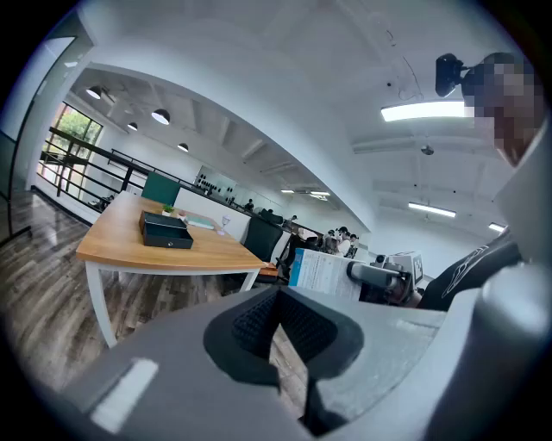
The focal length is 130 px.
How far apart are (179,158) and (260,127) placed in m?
5.516

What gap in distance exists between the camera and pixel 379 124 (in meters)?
1.675

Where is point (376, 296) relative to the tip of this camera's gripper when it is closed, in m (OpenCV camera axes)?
(0.155, 0.072, 0.054)

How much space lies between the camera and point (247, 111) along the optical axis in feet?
4.853

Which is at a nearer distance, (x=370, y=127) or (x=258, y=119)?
(x=258, y=119)

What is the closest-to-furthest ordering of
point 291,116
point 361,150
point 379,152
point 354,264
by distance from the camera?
point 354,264 < point 291,116 < point 379,152 < point 361,150

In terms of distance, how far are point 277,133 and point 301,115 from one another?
688mm

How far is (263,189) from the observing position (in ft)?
21.906

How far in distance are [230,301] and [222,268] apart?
2.055 feet

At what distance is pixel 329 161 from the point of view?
7.987ft

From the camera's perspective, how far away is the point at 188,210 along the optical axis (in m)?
1.364

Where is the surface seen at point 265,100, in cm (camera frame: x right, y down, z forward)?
(-18.1, -185.1, 156.8)

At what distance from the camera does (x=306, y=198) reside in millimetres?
6168

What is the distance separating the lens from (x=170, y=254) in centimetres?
46.5

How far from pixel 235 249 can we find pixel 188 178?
6.235 metres

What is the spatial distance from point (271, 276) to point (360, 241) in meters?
4.111

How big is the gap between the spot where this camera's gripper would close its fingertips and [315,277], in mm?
72

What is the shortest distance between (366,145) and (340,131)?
2.195ft

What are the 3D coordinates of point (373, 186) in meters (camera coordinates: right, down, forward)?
(2.986, -1.054, 3.403)

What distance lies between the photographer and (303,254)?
0.165 metres

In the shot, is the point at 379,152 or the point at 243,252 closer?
the point at 243,252

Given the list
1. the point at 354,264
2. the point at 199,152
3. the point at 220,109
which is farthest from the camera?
the point at 199,152

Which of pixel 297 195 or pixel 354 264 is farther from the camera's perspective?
pixel 297 195

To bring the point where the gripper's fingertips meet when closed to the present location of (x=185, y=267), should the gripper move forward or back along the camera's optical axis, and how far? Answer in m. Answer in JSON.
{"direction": "forward", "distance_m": 0.350}

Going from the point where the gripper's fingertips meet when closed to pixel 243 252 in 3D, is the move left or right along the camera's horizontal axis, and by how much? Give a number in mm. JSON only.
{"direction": "left", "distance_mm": 260}

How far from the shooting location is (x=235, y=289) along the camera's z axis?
5.193 ft

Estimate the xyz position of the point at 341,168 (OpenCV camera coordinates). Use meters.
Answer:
(1.454, -1.188, 2.662)
